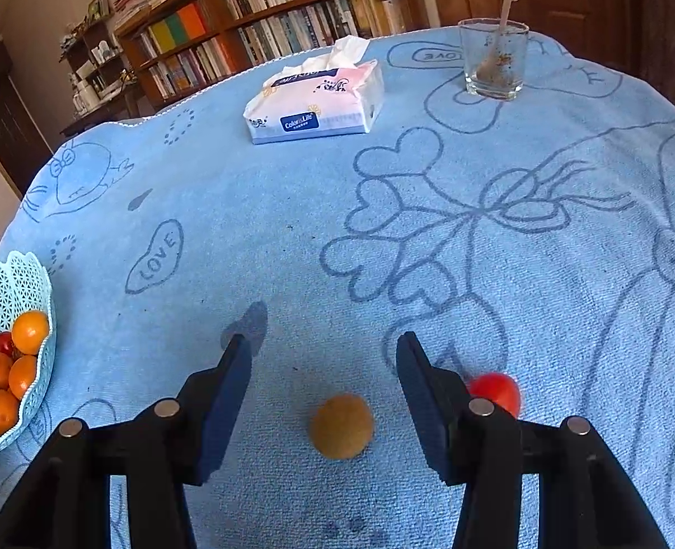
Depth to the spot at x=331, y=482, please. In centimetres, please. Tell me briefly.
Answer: Close to 13.0 cm.
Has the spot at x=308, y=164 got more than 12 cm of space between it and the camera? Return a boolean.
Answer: True
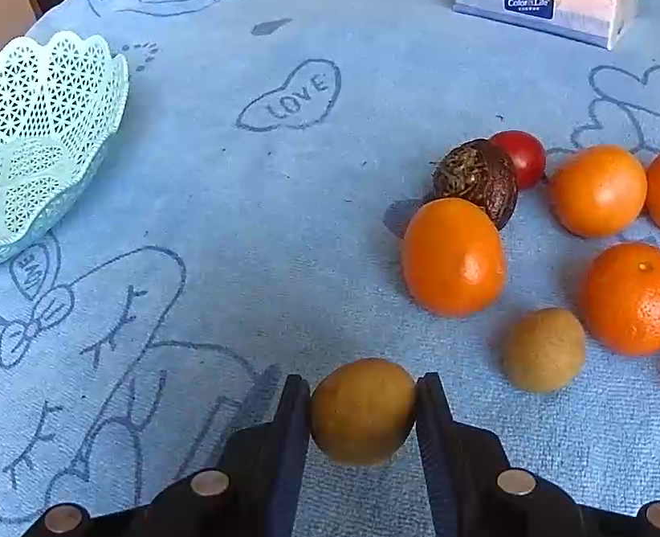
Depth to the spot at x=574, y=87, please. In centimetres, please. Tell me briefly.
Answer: Close to 25.1 cm.
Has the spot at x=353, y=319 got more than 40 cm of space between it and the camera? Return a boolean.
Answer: False
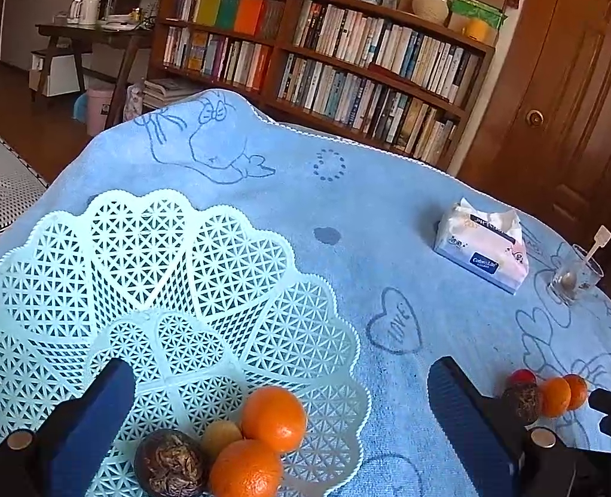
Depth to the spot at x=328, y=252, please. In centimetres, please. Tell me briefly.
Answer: Close to 36.9 cm.
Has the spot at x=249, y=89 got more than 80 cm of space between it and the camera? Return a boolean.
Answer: True
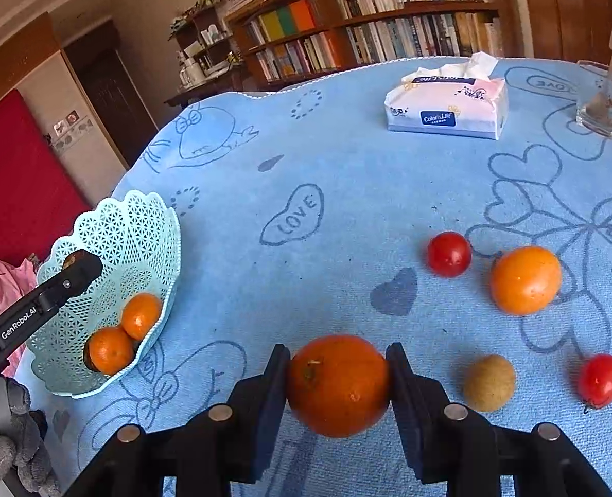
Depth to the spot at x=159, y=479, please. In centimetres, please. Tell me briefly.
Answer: Close to 6.1 cm.
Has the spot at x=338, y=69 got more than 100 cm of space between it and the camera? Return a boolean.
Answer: True
